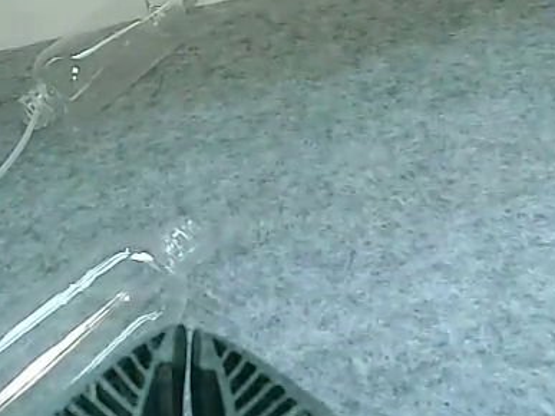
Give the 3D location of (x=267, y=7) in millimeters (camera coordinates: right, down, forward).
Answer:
(-6, -125, 406)

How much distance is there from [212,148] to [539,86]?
156mm

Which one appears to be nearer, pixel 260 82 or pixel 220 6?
pixel 260 82

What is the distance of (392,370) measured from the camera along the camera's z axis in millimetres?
214

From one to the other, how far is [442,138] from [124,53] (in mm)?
203

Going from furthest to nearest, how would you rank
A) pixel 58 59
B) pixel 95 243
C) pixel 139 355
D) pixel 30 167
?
1. pixel 58 59
2. pixel 30 167
3. pixel 95 243
4. pixel 139 355

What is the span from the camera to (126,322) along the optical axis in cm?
24.2

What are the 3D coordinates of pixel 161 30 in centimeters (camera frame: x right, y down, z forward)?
(-7.3, -11.1, 40.5)

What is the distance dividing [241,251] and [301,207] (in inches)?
1.33

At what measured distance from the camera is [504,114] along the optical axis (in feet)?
0.991

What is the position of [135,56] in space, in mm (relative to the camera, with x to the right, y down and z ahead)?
(-86, -91, 387)

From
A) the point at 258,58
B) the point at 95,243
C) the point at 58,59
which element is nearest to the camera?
the point at 95,243

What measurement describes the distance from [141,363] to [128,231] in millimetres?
170

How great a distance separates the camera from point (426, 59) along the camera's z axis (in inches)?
13.46

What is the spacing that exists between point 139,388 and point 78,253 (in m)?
0.178

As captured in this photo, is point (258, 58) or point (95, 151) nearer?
point (95, 151)

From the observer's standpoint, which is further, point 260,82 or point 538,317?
point 260,82

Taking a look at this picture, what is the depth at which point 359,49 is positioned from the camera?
35.8cm

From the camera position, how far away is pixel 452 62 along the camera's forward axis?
1.108 feet

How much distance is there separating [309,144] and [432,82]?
0.073 meters

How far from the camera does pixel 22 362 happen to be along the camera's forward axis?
0.235 metres

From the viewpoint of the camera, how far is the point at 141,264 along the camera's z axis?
26.3cm

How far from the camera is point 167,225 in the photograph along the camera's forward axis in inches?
10.94
